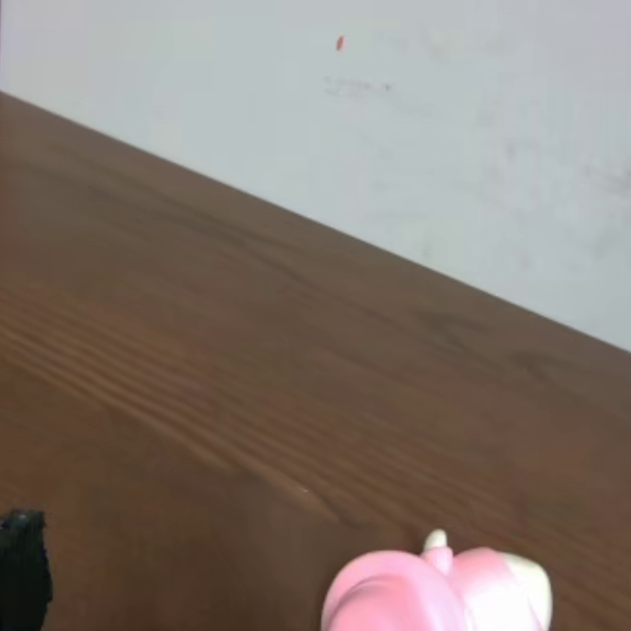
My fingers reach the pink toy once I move 3.4 cm right, 11.8 cm down and 8.4 cm forward.
